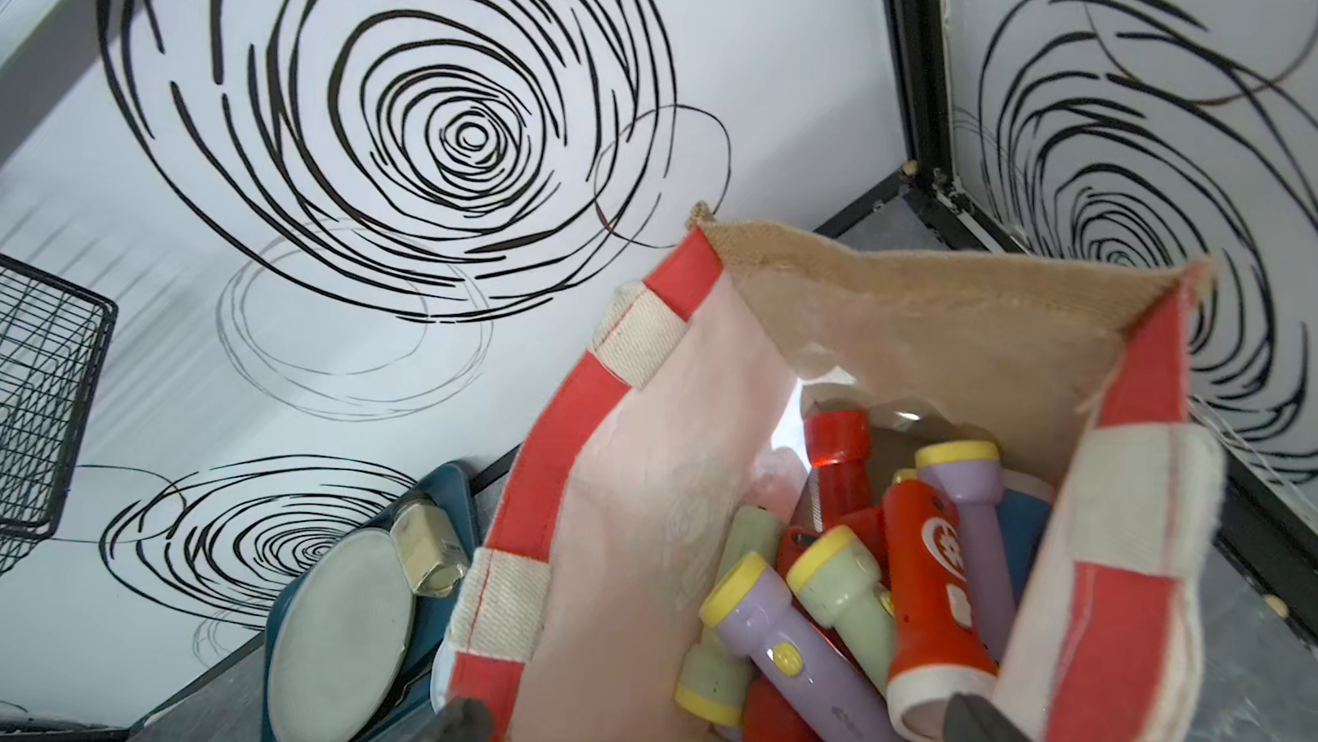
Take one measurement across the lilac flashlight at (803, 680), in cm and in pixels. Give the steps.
Physical span ~ 3.6 cm
Opposite edges: (784, 697), (839, 651)
Span in pixels = sqrt((839 - 784)**2 + (697 - 651)**2) = 72 px
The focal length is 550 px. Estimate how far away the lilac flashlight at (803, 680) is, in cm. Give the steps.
Depth = focal length * physical span / span in pixels = 550 * 3.6 / 72 = 27.5 cm
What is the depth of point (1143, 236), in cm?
33.6
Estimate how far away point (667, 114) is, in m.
0.416
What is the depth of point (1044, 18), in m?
0.315
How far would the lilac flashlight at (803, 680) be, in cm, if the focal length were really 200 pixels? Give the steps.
Depth = focal length * physical span / span in pixels = 200 * 3.6 / 72 = 10.0 cm
